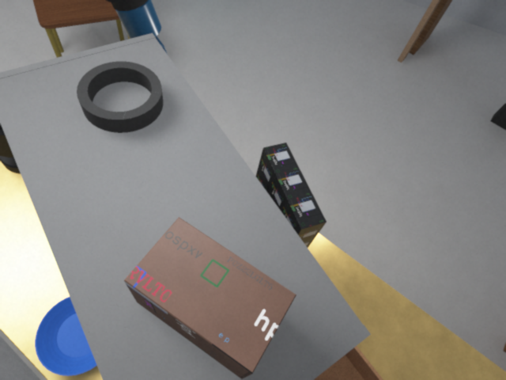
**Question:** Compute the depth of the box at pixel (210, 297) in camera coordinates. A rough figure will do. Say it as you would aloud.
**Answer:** Two hundred seventy-eight millimetres

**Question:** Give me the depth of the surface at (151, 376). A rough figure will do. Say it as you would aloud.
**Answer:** Three hundred nine millimetres

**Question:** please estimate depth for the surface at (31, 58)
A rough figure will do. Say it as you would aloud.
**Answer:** Two thousand one hundred eighty-two millimetres

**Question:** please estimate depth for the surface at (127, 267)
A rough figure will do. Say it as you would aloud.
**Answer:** Three hundred fifty-four millimetres

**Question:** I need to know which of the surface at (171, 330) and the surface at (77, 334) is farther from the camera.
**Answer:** The surface at (77, 334)

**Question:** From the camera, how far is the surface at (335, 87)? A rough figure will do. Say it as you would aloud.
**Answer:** Two thousand four hundred twenty-four millimetres

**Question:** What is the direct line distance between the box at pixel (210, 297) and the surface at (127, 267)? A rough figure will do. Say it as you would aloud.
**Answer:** One hundred nineteen millimetres

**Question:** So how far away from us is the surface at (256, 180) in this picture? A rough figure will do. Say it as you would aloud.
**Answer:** Four hundred twenty-eight millimetres

